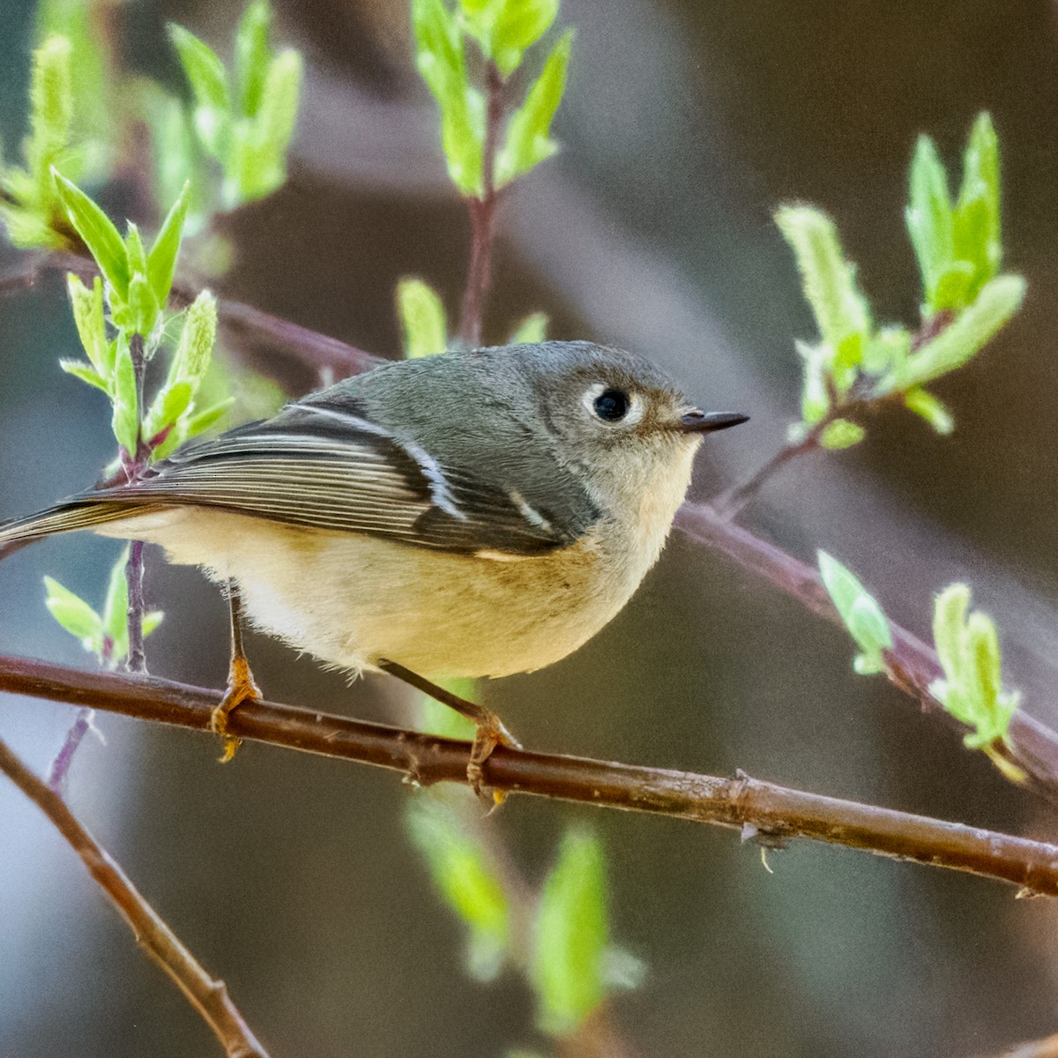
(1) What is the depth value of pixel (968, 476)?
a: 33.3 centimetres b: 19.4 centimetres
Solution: b
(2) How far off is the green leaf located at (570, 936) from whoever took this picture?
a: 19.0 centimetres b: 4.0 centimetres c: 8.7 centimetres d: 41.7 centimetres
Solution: a
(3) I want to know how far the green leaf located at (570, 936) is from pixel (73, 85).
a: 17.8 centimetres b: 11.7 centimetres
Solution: b
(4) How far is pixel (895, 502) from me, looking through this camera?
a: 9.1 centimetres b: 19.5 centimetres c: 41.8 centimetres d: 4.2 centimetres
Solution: b
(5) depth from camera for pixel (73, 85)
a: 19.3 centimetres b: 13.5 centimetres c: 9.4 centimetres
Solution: a
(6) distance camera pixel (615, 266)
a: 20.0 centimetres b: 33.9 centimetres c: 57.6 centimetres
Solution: a
